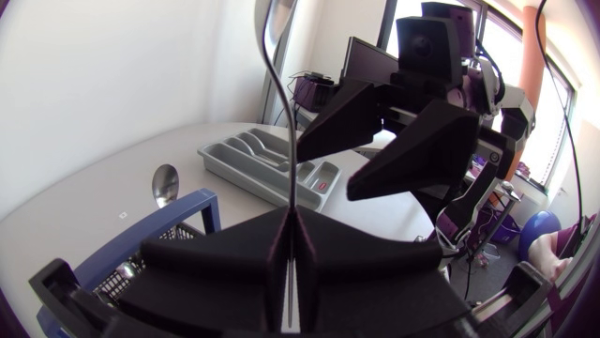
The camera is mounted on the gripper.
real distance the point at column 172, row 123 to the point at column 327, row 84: 103.6 centimeters
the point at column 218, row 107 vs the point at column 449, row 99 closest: The point at column 449, row 99
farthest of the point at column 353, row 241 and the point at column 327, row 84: The point at column 327, row 84
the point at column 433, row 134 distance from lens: 8.4 centimeters
